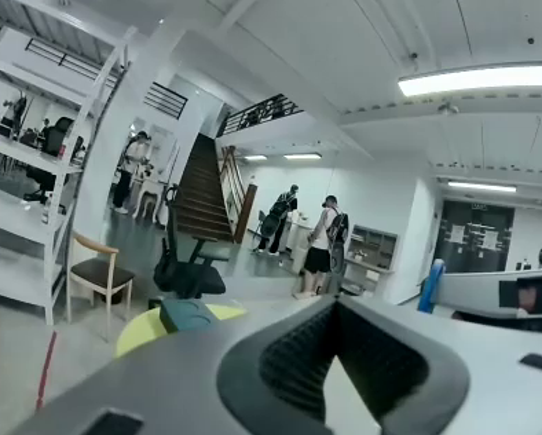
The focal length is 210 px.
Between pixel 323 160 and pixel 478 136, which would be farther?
pixel 323 160

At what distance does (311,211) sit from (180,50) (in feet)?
19.082

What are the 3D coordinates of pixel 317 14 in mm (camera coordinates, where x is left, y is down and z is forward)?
(-264, -1681, 1241)

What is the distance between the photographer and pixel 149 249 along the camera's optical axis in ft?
8.954

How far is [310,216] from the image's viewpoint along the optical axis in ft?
14.161

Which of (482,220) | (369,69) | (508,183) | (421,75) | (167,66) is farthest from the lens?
(167,66)

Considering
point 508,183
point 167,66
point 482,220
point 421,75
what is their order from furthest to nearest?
point 167,66 > point 482,220 > point 508,183 > point 421,75

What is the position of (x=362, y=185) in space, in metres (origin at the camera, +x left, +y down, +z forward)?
(-1.656, -0.589, 3.497)

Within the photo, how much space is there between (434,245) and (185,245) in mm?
5274

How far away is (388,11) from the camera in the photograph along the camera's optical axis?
92.6 centimetres

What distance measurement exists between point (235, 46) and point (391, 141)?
2668 mm

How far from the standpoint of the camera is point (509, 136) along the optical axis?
1.331 m

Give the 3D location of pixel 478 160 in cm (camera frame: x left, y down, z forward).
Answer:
(-324.2, -88.3, 215.4)

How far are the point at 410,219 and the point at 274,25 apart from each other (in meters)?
3.139

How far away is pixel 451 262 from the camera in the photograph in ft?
12.203

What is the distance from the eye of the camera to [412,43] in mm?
1080

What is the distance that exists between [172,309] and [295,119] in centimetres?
365.9

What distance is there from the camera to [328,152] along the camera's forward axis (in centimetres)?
435.4

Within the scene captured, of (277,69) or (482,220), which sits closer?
(277,69)

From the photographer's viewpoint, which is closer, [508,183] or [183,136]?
[508,183]

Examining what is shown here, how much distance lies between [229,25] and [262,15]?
31.8 cm

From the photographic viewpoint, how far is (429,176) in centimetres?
304.7

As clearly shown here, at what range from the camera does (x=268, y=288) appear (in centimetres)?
274.3
